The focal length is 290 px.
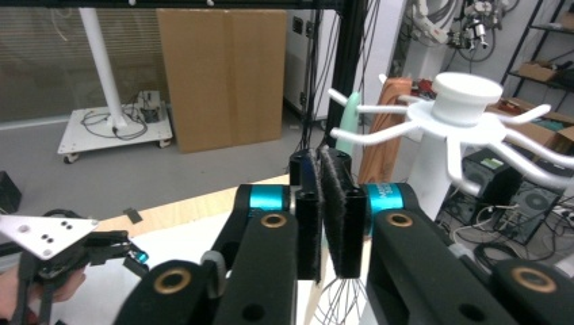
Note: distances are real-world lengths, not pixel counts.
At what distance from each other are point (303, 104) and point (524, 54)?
6.543 ft

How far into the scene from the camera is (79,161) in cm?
185.0

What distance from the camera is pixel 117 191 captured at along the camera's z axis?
1644 mm

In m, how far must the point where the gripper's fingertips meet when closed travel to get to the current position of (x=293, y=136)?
2.181

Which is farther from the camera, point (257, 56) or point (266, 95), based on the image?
point (266, 95)

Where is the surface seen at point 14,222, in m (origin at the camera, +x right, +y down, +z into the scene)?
(-0.288, 0.063, 0.308)

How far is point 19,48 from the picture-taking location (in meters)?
1.957

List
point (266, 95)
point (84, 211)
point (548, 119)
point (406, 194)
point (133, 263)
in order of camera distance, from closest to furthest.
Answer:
point (406, 194)
point (133, 263)
point (84, 211)
point (266, 95)
point (548, 119)

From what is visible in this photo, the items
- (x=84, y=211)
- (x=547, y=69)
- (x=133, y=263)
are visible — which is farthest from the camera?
(x=547, y=69)

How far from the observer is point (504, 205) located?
146.7 centimetres

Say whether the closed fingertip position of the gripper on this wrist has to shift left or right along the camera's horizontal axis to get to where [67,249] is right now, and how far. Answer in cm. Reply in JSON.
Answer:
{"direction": "left", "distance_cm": 26.0}

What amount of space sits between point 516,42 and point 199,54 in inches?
104.42

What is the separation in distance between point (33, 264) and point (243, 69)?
1.677 m

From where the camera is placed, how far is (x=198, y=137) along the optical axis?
1.975 meters

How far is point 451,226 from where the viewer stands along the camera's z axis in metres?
1.551

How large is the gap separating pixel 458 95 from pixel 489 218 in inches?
68.55

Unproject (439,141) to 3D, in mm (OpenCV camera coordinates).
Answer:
(64, -9, 123)

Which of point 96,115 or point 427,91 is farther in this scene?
point 427,91

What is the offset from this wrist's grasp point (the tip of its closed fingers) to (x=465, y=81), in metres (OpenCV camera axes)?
(0.065, -0.042, 0.009)

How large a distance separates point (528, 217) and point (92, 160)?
96.93 inches

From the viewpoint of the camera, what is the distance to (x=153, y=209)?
67.7 centimetres

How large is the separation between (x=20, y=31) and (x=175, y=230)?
7.349 feet

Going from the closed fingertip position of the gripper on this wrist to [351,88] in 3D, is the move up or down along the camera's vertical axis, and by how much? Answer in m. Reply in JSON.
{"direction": "up", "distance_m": 0.360}

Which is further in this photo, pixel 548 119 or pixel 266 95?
pixel 548 119

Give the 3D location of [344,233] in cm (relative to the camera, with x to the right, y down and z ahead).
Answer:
(1.6, 2.0, 8.3)

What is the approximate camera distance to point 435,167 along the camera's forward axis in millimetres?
132

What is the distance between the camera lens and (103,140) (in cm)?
193.3
